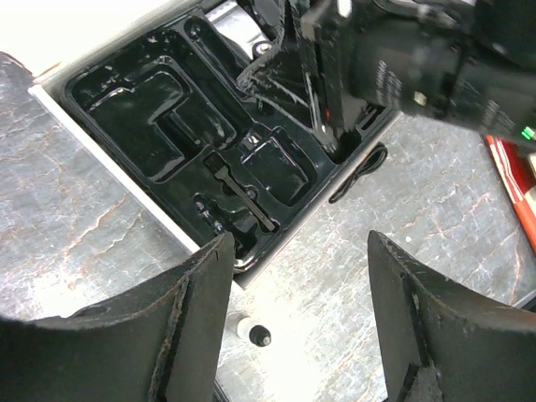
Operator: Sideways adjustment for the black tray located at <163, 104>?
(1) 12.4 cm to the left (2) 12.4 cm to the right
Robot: 1
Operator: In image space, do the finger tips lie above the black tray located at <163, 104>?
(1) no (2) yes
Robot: 1
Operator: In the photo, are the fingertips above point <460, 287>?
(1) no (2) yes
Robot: 2
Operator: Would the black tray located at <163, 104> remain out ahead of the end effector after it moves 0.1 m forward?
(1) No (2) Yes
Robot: 2
